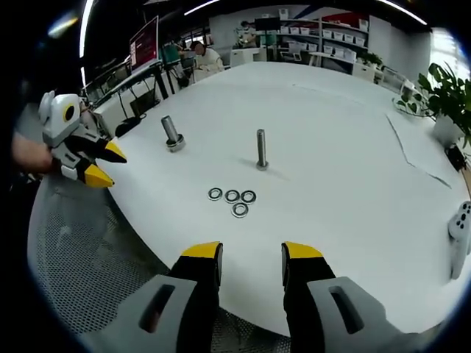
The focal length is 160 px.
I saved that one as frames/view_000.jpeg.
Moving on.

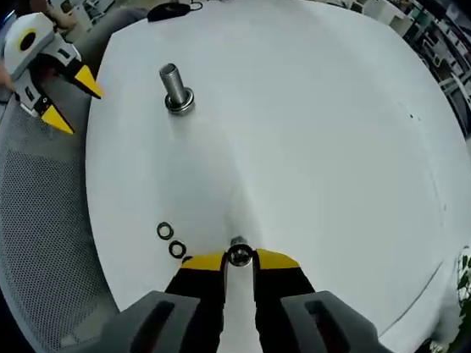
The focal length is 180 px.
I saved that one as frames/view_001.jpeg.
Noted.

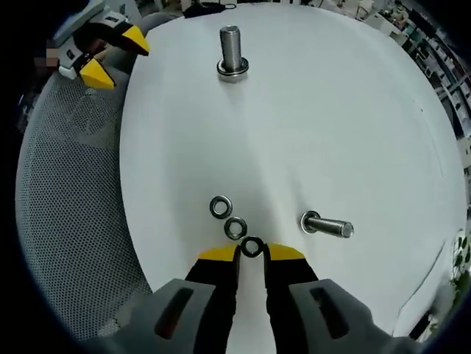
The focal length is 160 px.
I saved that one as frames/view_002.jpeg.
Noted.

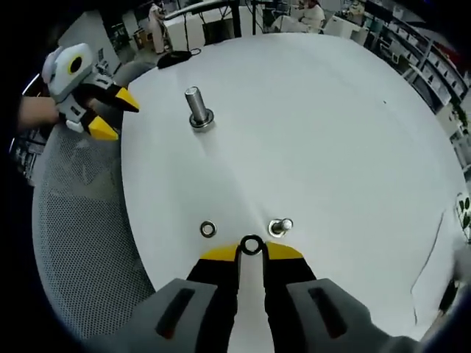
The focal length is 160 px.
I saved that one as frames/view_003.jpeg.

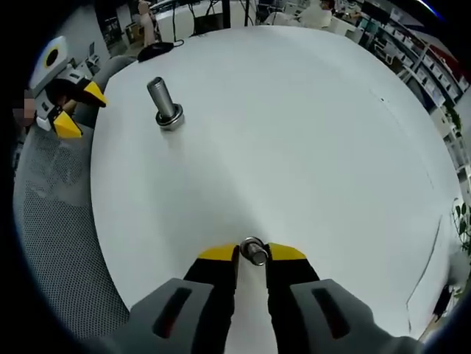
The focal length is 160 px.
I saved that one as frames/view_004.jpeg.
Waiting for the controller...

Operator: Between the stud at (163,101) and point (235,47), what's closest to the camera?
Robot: the stud at (163,101)
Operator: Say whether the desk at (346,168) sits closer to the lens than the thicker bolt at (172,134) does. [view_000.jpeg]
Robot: yep
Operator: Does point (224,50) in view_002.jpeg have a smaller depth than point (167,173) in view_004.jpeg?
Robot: yep
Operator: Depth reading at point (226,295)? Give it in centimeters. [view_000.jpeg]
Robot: roughly 11.7cm
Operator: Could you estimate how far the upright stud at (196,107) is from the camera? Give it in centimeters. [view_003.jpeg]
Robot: roughly 18.0cm
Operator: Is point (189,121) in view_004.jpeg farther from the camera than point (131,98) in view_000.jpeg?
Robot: nope
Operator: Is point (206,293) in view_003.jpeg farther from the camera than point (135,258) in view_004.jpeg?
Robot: nope
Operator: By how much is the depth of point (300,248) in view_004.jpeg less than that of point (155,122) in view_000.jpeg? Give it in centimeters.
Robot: 27.1cm
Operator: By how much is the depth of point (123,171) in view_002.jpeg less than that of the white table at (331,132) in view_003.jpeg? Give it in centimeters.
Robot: 6.8cm
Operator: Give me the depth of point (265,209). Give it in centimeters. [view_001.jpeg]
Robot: roughly 17.9cm
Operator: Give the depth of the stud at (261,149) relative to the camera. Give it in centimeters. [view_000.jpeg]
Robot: roughly 19.4cm
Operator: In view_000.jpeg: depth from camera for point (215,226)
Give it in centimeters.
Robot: roughly 16.9cm
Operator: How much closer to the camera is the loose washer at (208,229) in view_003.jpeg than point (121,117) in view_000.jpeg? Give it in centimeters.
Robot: 131.7cm
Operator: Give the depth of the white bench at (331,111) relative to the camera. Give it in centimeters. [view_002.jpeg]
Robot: roughly 14.8cm
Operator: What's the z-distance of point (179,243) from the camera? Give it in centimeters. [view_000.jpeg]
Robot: roughly 15.8cm
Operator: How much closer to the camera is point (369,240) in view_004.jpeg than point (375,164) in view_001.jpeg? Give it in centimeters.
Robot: 6.6cm
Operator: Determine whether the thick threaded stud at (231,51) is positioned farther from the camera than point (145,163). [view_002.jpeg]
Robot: nope
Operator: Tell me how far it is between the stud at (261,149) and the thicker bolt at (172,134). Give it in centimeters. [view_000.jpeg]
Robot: roughly 17.0cm
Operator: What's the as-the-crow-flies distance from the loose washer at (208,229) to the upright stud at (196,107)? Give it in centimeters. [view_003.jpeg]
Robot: roughly 15.2cm
